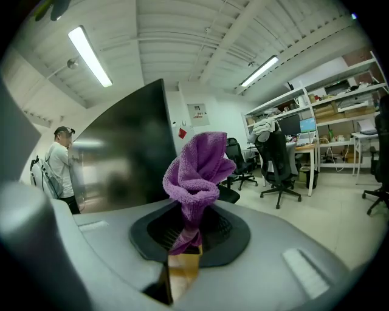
Where along the depth axis is the spot at pixel (x=183, y=159), counting from the camera? Tell me briefly.
Answer: The z-distance from the camera to the spot at pixel (x=183, y=159) is 0.09 metres.
Where along the depth axis is the spot at pixel (x=233, y=124), counting from the camera? Tell me briefly.
Answer: The z-distance from the camera to the spot at pixel (x=233, y=124) is 2.53 metres.
Where along the depth axis is the spot at pixel (x=241, y=164), counting from the camera? Tell me briefly.
Answer: The z-distance from the camera to the spot at pixel (x=241, y=164) is 1.67 metres.
Where along the depth axis is the spot at pixel (x=154, y=107), counting from the camera? Tell me briefly.
Answer: The z-distance from the camera to the spot at pixel (x=154, y=107) is 0.15 metres.
Where along the depth axis is the spot at pixel (x=243, y=204), counting from the camera? Tell me briefly.
Answer: The z-distance from the camera to the spot at pixel (x=243, y=204) is 1.21 metres.
Where along the depth axis is the spot at pixel (x=194, y=88), counting from the camera? Tell me briefly.
Answer: The z-distance from the camera to the spot at pixel (x=194, y=88) is 2.04 metres.
